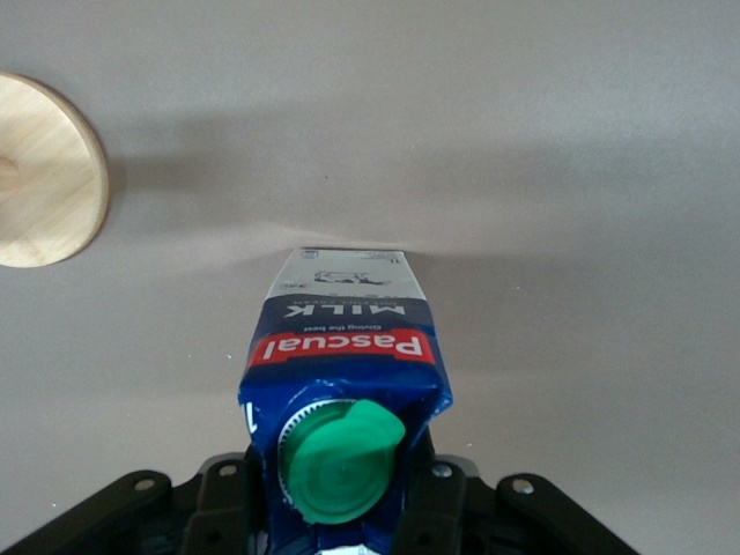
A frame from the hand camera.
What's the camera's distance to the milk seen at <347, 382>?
around 12.5 centimetres
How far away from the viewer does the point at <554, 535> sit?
around 9.1 centimetres
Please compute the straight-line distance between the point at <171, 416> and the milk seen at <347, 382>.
around 27.6 centimetres
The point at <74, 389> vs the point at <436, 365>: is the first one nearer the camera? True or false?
false
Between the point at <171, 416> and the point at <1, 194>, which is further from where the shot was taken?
the point at <171, 416>
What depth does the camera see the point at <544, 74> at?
around 27.9 centimetres
